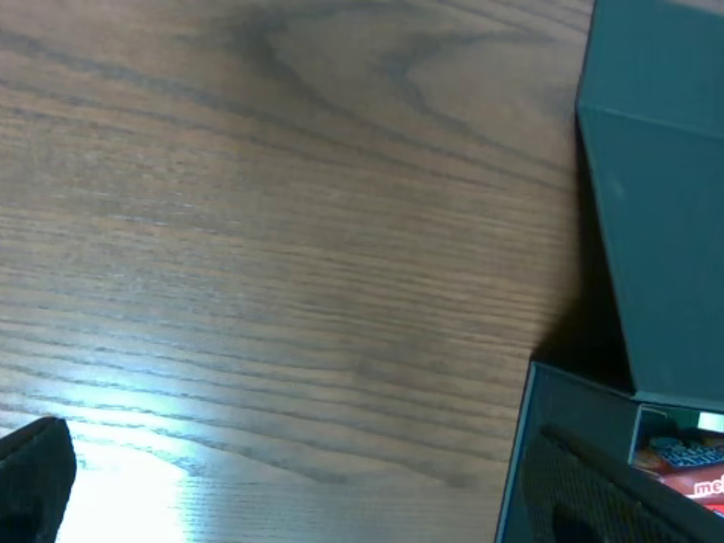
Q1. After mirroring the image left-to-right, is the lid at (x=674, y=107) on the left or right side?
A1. Left

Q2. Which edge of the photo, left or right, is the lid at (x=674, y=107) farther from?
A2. Left

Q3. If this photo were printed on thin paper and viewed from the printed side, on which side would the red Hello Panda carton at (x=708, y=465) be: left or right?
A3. Right

